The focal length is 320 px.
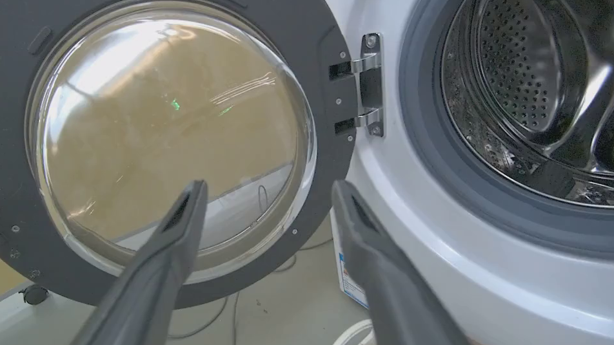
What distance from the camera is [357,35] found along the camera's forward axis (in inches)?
17.09

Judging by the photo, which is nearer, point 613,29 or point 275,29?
point 275,29

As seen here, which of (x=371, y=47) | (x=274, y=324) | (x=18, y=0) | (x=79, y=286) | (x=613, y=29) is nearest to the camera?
(x=18, y=0)

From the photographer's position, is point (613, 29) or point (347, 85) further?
point (613, 29)

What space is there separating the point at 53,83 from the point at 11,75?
0.03m

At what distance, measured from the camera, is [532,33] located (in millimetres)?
629

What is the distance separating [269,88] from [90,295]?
12.93 inches

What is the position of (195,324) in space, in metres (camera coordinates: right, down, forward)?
(-0.259, 0.358, 0.710)

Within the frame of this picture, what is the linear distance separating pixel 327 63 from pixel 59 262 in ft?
1.29

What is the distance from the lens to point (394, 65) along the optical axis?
0.42 meters

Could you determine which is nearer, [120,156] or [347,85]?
[120,156]

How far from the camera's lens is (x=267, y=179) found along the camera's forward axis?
1.234ft

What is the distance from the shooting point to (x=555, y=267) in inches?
14.74

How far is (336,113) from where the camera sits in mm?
424

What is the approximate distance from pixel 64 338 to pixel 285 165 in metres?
0.75

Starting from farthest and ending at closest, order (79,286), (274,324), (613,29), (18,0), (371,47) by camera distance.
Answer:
1. (274,324)
2. (613,29)
3. (371,47)
4. (79,286)
5. (18,0)

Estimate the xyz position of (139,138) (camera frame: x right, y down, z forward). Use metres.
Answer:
(-0.173, -0.035, 0.308)

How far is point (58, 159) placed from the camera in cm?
28.5

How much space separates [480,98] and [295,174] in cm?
54.3

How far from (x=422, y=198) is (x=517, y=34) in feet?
1.40

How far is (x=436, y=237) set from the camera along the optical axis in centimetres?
47.9

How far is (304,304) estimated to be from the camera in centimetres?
74.2

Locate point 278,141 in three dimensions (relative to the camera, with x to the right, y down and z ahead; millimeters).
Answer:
(-34, -36, 365)
